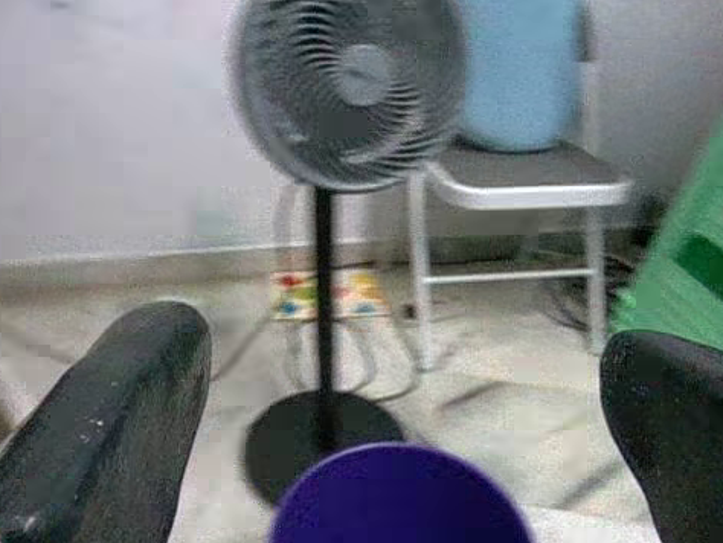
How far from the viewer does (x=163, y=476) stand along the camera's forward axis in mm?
79

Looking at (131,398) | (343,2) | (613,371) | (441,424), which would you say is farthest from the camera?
(441,424)

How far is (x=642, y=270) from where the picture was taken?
1151mm

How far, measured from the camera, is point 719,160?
993 mm

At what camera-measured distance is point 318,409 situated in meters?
0.969

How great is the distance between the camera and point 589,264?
1.247 meters

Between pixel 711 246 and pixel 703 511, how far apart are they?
42.18 inches

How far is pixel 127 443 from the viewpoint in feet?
0.213

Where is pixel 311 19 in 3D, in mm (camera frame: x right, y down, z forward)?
(-49, -246, 619)

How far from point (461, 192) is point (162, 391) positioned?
1023 mm

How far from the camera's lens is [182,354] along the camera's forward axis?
0.085 m

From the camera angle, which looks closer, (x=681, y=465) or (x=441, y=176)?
(x=681, y=465)

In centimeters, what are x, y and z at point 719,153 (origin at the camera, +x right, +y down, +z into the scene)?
(57.6, -19.0, 99.4)

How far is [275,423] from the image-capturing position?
3.496 ft

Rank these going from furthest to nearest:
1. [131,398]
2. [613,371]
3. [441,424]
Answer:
1. [441,424]
2. [613,371]
3. [131,398]

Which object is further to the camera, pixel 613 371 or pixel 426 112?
pixel 426 112

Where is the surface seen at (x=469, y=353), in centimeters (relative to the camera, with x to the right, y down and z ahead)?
(21.9, 16.9, 126.0)

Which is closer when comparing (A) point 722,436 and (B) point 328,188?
(A) point 722,436

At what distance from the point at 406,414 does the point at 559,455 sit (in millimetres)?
274

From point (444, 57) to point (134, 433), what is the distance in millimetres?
662

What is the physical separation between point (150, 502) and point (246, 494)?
0.955 meters

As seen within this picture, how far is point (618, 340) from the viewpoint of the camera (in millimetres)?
96

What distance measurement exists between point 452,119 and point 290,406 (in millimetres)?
616
